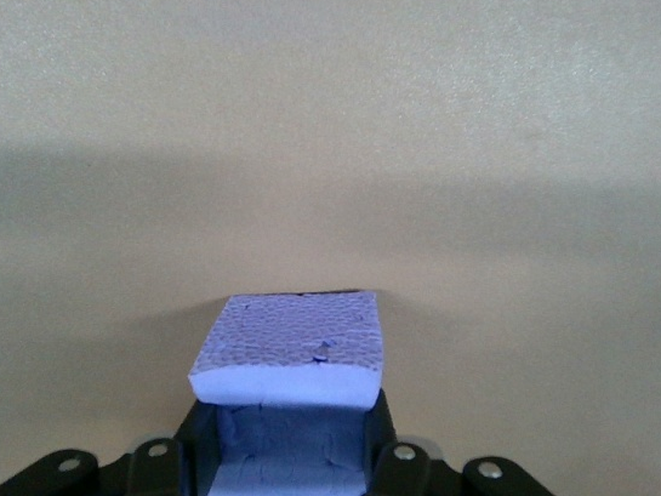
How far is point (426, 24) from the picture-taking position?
17.3 cm

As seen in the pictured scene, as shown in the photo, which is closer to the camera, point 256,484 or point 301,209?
point 256,484

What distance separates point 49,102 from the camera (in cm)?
16.6

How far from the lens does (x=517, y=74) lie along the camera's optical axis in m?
0.18

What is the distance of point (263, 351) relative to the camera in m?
0.15

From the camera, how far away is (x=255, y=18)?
6.56 inches

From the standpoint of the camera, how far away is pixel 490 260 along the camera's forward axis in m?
0.20

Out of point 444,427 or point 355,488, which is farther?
point 444,427

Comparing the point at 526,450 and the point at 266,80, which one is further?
the point at 526,450

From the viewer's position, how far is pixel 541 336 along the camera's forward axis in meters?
0.21

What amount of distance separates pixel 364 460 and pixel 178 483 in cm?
6.0

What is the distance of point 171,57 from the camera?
0.17m

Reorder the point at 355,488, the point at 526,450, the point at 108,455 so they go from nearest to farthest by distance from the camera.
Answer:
the point at 355,488 < the point at 108,455 < the point at 526,450

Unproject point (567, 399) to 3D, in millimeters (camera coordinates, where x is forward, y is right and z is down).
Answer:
(219, 110, 71)

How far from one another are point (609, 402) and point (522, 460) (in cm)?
4.9

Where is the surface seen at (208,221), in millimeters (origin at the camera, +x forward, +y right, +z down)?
(182, -48, -10)

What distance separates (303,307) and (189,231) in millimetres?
54

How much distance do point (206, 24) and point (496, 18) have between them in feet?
0.35

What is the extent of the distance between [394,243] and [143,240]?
0.10m

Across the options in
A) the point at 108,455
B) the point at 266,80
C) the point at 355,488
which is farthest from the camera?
the point at 108,455

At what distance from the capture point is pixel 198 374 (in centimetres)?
13.7

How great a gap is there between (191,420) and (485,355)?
0.436 ft

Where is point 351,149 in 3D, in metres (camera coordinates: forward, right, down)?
(0.181, 0.008, -0.038)
